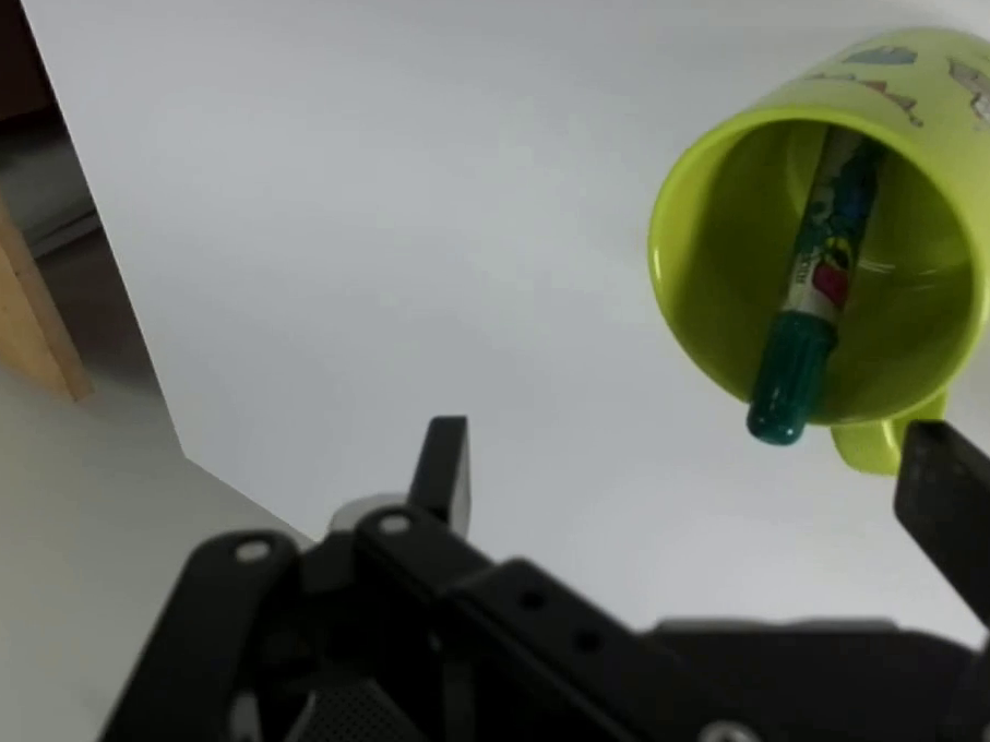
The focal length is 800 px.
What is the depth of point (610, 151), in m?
0.331
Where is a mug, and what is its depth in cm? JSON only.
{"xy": [923, 88], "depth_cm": 19.8}
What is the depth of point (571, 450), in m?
0.442
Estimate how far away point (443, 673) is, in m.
0.098
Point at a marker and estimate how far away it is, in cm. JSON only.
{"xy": [802, 336], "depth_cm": 21.9}
